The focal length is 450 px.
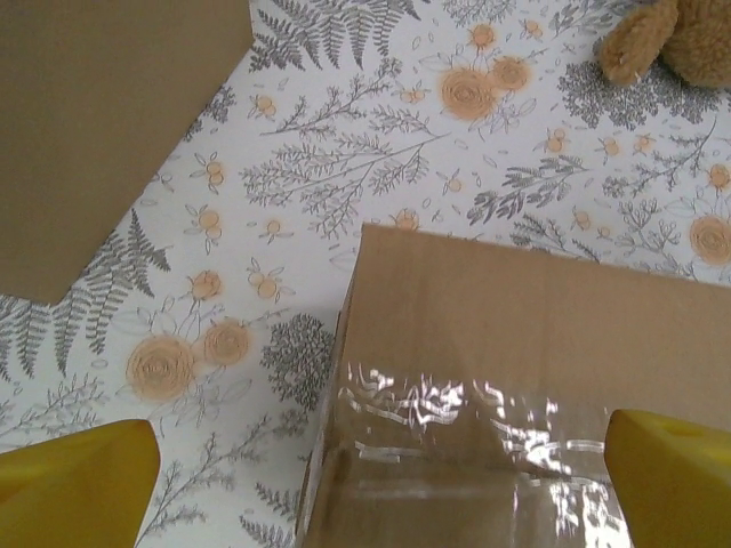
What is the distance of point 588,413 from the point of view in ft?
0.425

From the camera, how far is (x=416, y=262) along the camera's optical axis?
13.5 cm

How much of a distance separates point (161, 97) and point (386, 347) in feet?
0.724

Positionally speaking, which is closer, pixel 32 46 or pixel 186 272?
pixel 32 46

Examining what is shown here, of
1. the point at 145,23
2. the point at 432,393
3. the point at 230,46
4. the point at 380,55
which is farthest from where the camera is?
the point at 380,55

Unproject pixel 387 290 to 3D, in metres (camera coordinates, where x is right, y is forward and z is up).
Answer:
(0.005, 0.132, -0.005)

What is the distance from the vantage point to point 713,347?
0.452 ft

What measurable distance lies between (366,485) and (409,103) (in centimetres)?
28.6

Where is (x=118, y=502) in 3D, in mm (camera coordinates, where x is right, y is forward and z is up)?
(-47, 82, -42)

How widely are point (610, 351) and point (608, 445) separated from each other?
4.9cm

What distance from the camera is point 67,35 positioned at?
0.178m

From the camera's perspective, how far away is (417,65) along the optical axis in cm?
34.3

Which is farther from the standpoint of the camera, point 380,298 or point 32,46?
point 32,46

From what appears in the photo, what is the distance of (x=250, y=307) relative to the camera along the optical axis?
0.288 meters

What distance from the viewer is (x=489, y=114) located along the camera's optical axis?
34.1 centimetres

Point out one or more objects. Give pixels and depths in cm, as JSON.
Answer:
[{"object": "glossy tape", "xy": [457, 418], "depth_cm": 12.6}]

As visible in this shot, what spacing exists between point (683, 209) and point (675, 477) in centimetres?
34.4

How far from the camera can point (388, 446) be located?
12.3 cm
